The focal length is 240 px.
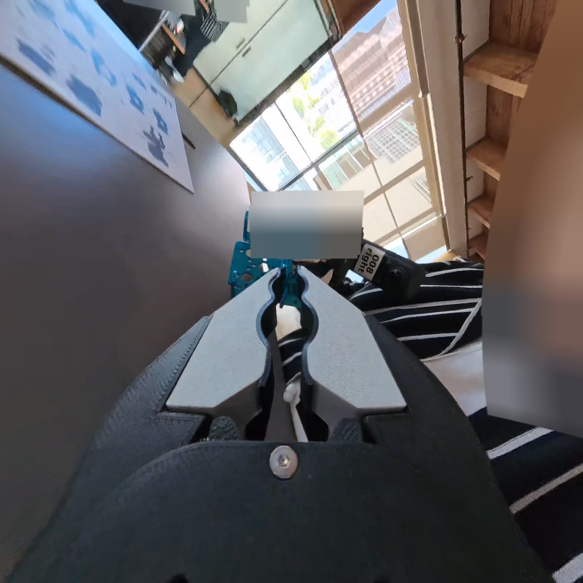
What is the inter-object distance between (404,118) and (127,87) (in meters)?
4.202

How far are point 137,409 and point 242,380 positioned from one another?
2.7 centimetres

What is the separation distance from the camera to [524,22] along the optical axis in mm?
2317

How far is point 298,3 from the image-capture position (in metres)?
2.049

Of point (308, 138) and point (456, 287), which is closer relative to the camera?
point (456, 287)

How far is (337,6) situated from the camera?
2294 mm

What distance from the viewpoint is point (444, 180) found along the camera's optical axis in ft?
13.328

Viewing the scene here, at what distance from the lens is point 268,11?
209.9 centimetres

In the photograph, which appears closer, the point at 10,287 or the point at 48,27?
the point at 10,287

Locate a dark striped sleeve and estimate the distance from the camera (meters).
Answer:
(441,315), 0.283 meters

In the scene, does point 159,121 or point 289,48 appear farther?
point 289,48

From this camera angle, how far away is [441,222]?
16.390ft

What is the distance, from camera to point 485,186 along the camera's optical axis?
4.307 metres

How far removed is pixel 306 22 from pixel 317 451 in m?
3.180

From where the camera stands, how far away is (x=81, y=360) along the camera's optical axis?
14.4 centimetres

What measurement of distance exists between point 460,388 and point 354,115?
387.6 cm

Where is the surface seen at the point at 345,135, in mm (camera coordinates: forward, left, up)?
(3507, -773, 2240)

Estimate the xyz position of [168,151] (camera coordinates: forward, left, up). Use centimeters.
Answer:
(36.0, 18.2, 20.6)
